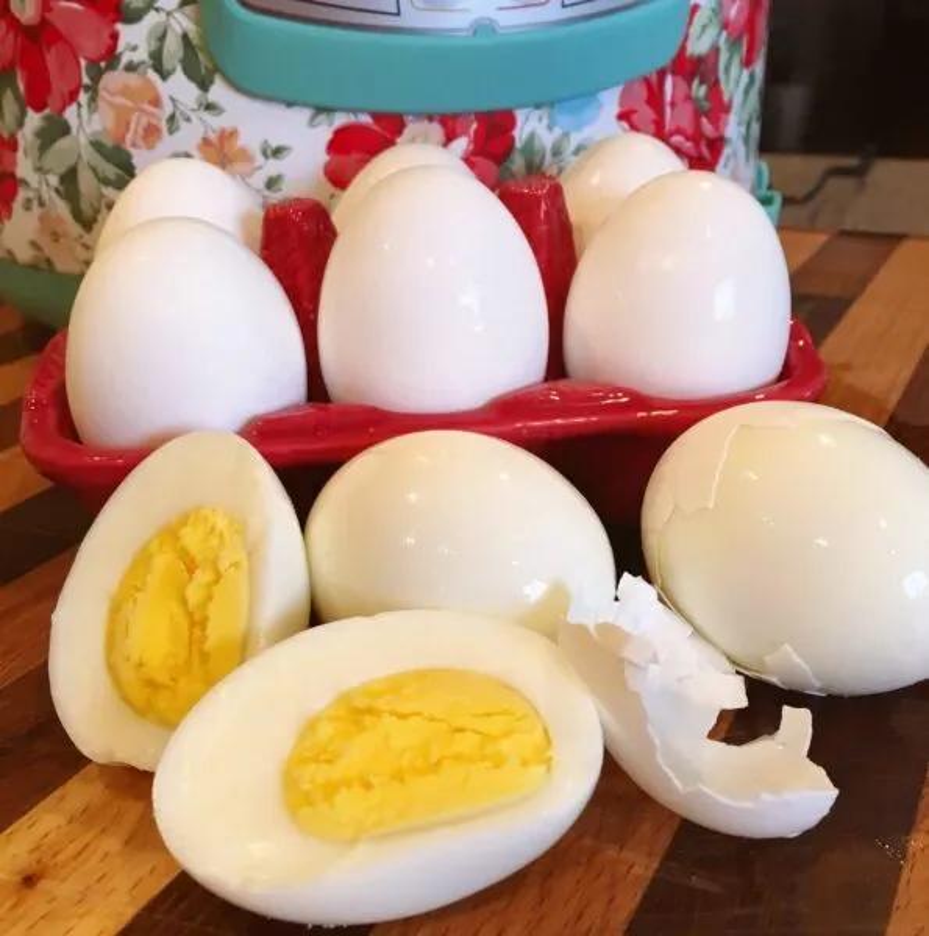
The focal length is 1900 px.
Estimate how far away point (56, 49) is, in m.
0.390
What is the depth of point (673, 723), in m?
0.265
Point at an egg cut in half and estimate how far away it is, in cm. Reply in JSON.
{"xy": [378, 768], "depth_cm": 26.0}
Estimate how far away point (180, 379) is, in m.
0.314
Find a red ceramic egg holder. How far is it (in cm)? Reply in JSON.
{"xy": [520, 417], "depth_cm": 31.7}
